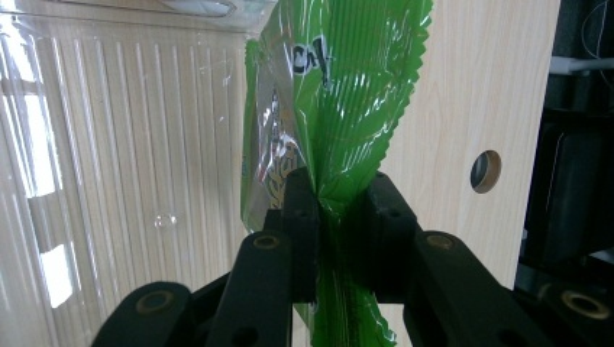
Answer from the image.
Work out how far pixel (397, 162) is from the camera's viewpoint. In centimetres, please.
About 29.1 cm from the camera.
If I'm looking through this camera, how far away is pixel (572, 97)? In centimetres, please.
133.8 cm or so.
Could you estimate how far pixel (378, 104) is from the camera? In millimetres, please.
That's 70 mm.
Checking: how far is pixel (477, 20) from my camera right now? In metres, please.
0.291 m.
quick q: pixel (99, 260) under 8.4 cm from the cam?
No
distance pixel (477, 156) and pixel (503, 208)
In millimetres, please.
Roughly 87 mm in a straight line.
